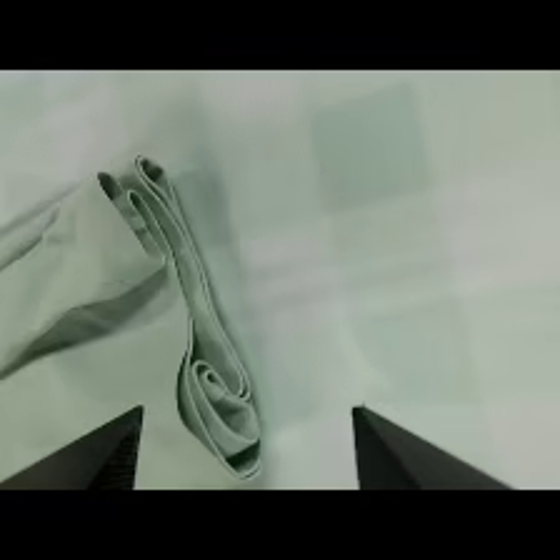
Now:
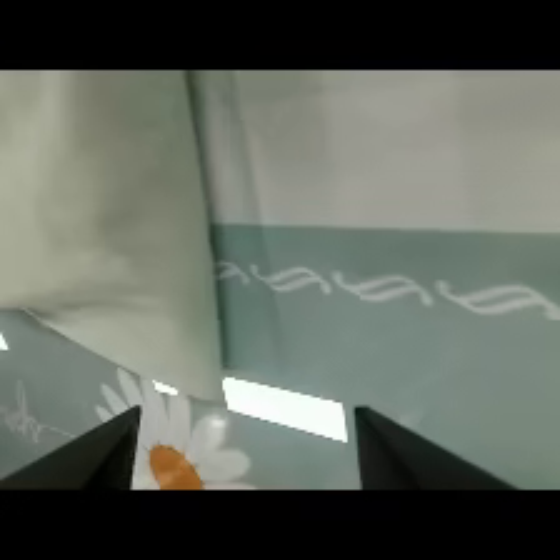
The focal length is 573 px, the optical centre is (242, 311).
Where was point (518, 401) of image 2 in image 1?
out of view
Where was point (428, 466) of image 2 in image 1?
on the gripper
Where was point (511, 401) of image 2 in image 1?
out of view
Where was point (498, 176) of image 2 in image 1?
out of view
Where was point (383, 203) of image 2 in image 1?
out of view
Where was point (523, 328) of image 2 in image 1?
out of view
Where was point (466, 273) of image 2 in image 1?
out of view
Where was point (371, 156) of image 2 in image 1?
out of view
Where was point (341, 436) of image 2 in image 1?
out of view
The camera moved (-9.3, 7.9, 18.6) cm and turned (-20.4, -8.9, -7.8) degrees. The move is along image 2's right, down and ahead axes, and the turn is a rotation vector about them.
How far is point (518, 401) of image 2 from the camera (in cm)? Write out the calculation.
Match in image 1: out of view, so can't triangulate
Depth ≈ 16.7 cm
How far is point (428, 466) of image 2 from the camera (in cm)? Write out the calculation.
Match in image 1: it moves with the camera, so can't triangulate
Depth ≈ 14.5 cm
